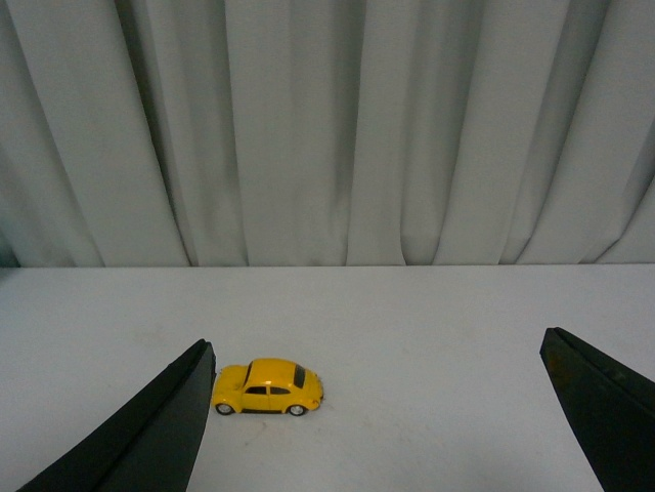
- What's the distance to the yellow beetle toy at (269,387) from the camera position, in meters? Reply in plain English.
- The camera is separated from the yellow beetle toy at (269,387) by 0.335m.
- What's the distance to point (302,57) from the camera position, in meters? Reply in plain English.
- The camera is separated from point (302,57) by 0.397m.
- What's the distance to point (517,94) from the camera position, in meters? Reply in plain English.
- The camera is separated from point (517,94) by 0.407m.
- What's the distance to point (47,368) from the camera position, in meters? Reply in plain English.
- The camera is separated from point (47,368) by 0.437m.
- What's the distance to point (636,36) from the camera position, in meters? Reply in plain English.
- The camera is separated from point (636,36) by 0.384m.
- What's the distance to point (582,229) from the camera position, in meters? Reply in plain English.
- The camera is separated from point (582,229) by 0.514m.
